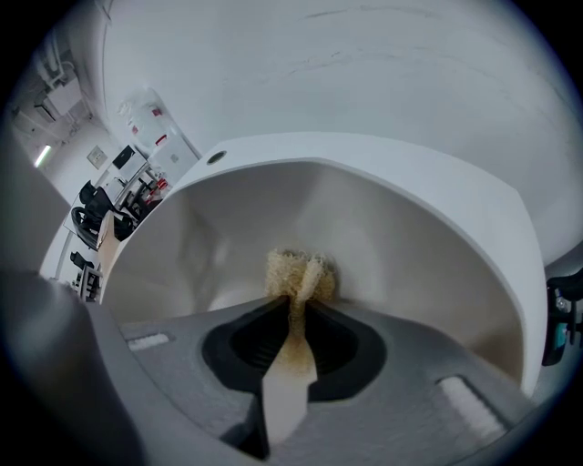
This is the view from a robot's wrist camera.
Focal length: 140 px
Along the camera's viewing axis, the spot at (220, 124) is 598 millimeters out.
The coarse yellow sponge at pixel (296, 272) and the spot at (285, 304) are 28 millimeters apart.
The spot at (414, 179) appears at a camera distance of 164 millimeters.
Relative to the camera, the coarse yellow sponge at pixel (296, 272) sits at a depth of 114 millimeters.
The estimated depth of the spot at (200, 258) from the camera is 132 millimeters.
